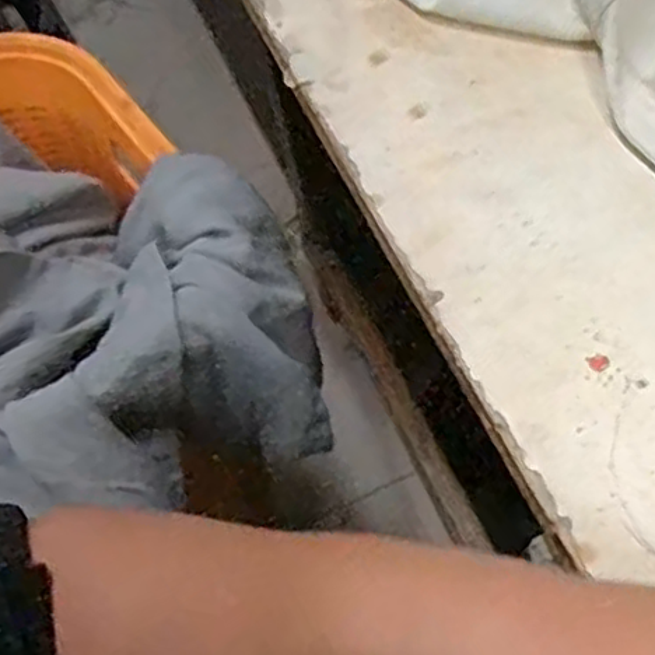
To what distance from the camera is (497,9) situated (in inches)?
18.77

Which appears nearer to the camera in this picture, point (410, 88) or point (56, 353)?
point (410, 88)

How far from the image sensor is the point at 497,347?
1.251 ft

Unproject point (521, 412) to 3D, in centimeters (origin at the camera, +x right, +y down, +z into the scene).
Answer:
(8.2, 3.6, 36.4)

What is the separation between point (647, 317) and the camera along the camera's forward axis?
1.241 ft

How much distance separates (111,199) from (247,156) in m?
0.637

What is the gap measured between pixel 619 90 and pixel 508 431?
198 millimetres

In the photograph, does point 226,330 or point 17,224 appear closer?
point 226,330

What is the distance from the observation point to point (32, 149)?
0.802 m

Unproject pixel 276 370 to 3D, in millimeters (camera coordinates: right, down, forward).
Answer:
(-32, 29, 610)

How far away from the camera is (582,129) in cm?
43.9

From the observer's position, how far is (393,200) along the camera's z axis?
0.430 meters

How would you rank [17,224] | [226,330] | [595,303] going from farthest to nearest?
[17,224] > [226,330] > [595,303]

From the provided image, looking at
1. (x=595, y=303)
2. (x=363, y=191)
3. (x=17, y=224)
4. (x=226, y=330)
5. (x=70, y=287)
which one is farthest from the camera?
(x=17, y=224)

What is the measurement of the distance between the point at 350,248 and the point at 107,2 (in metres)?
0.919

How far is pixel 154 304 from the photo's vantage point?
0.588m

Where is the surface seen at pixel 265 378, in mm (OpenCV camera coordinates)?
(-39, 34, 607)

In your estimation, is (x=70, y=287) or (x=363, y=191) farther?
(x=70, y=287)

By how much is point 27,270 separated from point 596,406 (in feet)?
1.455

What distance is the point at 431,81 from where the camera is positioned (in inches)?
18.54

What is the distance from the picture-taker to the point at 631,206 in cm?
40.9

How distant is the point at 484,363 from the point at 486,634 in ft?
0.606

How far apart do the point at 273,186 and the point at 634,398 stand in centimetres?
106.9
